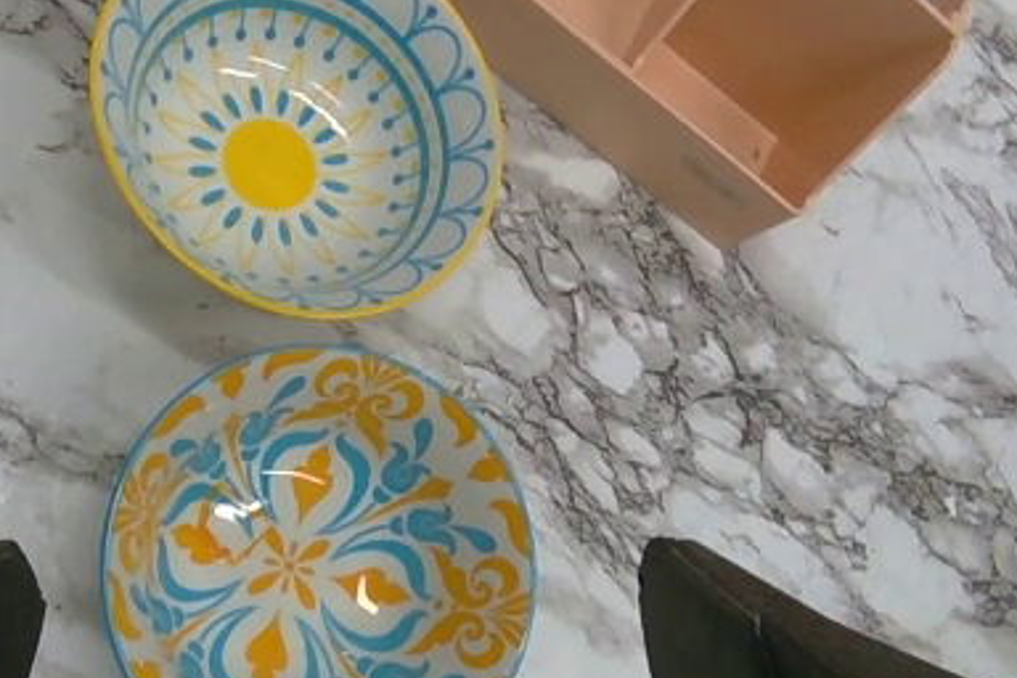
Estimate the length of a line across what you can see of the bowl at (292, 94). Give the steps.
True size ≈ 12.0 cm
Opposite edges: (94, 113), (499, 113)
Size in the image = 499 − 94 = 405 px
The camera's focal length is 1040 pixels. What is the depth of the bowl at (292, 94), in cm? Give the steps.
Depth = focal length × true size / size in the image = 1040 × 12.0 / 405 = 30.8 cm
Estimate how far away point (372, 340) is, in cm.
35.1
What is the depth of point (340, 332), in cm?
34.7
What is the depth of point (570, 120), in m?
0.39
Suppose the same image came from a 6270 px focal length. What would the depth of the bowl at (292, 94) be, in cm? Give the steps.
Depth = focal length × true size / size in the image = 6270 × 12.0 / 405 = 185.8 cm
